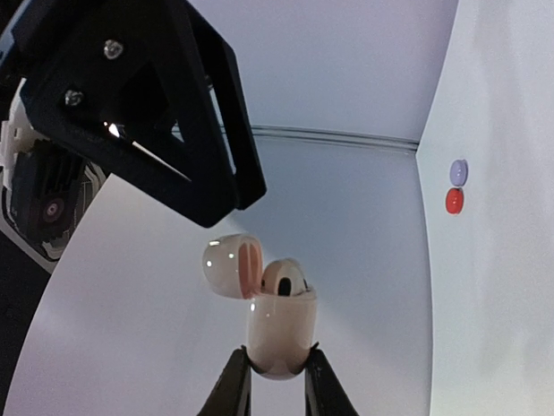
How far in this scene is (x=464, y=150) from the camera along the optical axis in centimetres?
48.9

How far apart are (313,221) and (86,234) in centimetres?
62.0

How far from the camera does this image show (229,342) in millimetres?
562

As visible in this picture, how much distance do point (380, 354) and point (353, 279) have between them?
0.573ft

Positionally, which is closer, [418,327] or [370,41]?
[418,327]

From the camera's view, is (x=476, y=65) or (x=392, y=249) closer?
(x=476, y=65)

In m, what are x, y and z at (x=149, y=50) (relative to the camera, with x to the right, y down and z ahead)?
(-0.037, -0.045, 0.074)

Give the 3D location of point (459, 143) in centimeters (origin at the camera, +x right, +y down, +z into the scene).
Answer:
(35.5, -12.5, 51.2)

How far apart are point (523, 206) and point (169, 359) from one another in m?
0.655

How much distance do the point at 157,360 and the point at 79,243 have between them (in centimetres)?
40.9

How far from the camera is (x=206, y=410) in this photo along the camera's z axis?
6.1 cm

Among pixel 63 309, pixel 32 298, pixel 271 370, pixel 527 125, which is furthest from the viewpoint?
pixel 32 298

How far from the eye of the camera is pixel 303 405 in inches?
18.96

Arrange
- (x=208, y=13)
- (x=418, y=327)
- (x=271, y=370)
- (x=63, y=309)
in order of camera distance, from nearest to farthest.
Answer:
(x=271, y=370) → (x=418, y=327) → (x=63, y=309) → (x=208, y=13)

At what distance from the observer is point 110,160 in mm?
86

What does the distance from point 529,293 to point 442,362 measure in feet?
0.871

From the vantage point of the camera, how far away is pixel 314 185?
80.1 centimetres

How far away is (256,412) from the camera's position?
477mm

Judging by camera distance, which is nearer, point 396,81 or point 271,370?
point 271,370

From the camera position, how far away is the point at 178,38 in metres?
0.074

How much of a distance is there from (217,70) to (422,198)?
0.734 metres

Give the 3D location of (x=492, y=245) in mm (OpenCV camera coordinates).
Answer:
(313, 54, 365)

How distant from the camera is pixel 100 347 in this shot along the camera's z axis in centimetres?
54.7
